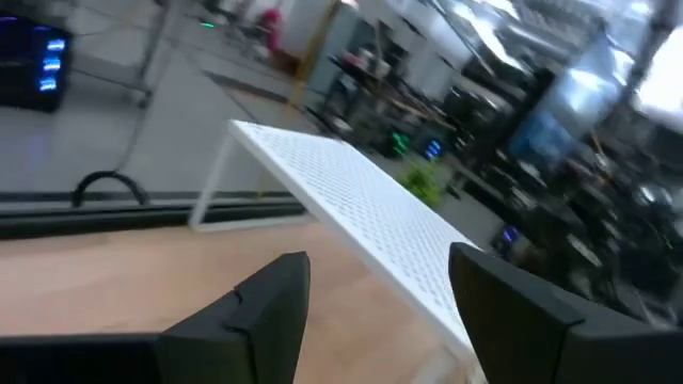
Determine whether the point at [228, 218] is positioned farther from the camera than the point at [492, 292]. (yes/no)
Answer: Yes
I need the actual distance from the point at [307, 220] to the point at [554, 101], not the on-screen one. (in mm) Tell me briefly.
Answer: Close to 1051 millimeters.
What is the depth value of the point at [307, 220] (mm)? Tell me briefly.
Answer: It's about 632 millimeters away.
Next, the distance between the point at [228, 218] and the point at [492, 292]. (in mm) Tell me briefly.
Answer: The distance is about 462 millimeters.
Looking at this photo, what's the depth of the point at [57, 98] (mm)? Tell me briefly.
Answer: Maybe 1981 millimeters.
